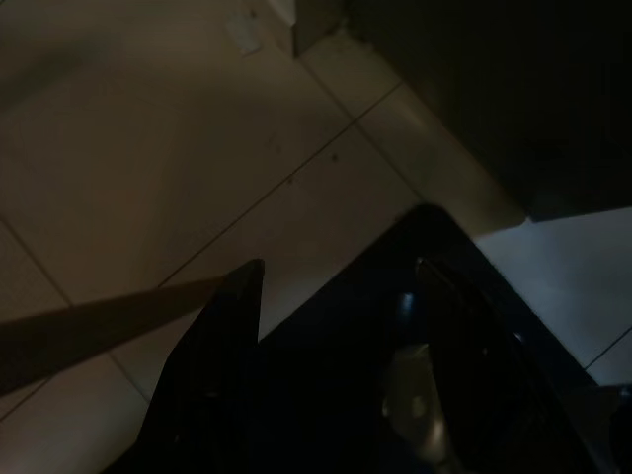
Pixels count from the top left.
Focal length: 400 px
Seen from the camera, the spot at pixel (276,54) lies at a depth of 0.688 m.
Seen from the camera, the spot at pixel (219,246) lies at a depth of 0.663 m.
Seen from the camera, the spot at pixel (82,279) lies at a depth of 0.654 m.
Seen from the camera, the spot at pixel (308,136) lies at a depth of 0.679 m.
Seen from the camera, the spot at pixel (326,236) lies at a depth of 0.666 m.
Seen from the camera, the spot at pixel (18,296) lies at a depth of 0.650 m.
